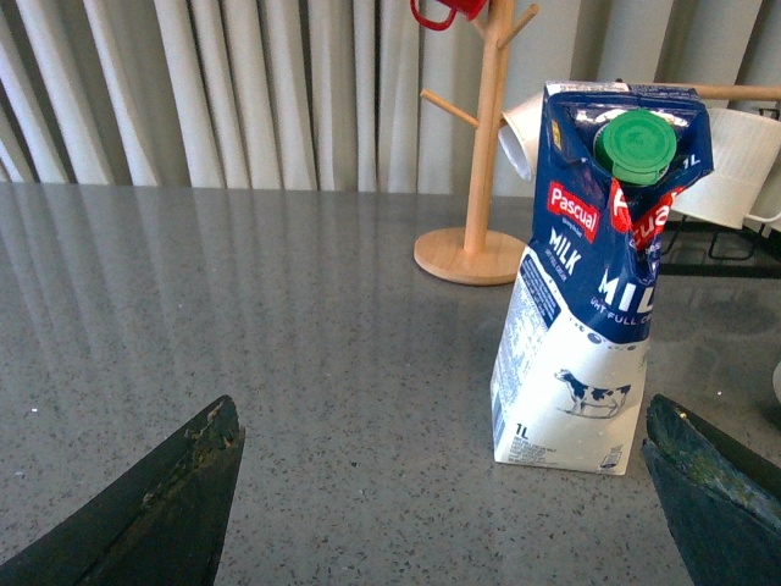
Which side edge of the image, left or right, would the cup reach first if pushed sideways along the shortest route out?
right
In a depth image where larger numbers mean farther from the camera, which would have the larger value, the green cap at (636, 143) or the cup?
the cup
